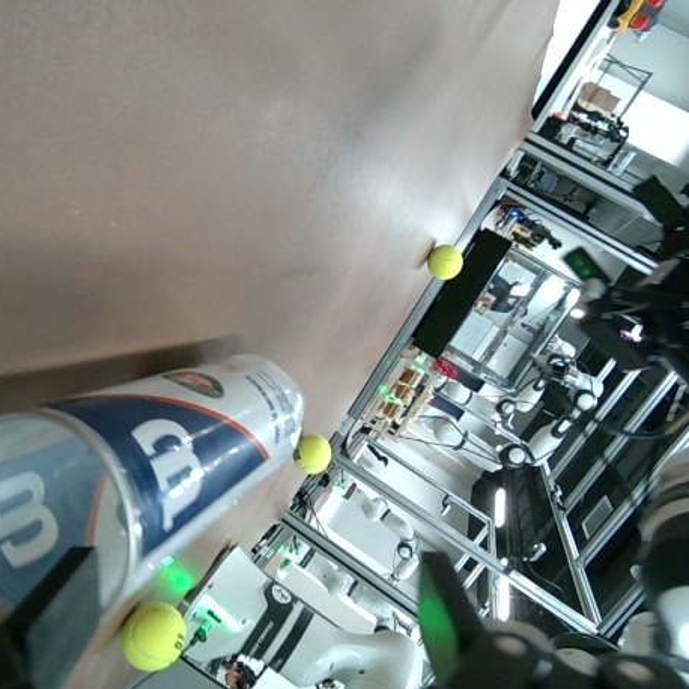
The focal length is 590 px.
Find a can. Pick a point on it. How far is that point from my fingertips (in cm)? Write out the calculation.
Where the fingertips would meet: pixel (259, 587), depth ≈ 16.4 cm
Can: pixel (127, 470), depth ≈ 18.2 cm
Forward = object depth − fingertip depth = 18.2 − 16.4 = 1.8 cm
Right of the fingertips ≈ -4.3 cm
Down from the fingertips ≈ -3.0 cm
Total distance = √(forward² + right² + down²) = √(1.8² + (-4.3)² + (-3.0)²) = 5.5 cm
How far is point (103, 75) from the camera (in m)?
0.157
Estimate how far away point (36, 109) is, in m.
0.145
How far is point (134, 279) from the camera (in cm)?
23.2
